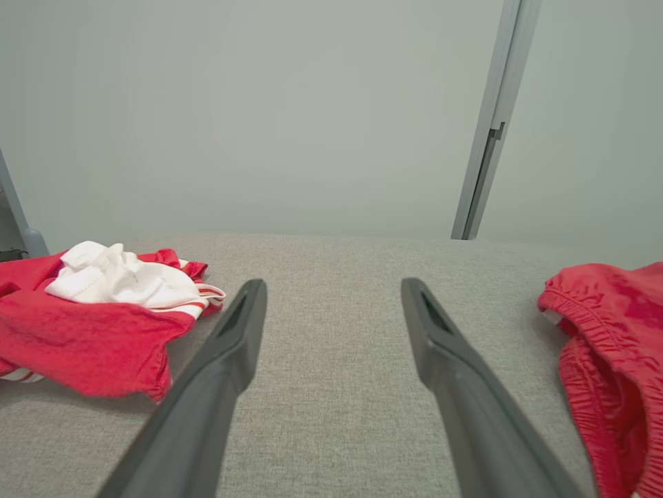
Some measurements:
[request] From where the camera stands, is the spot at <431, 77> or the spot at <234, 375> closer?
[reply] spot at <234, 375>
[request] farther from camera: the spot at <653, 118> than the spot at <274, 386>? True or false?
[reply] True.
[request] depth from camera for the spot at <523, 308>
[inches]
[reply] 12.5
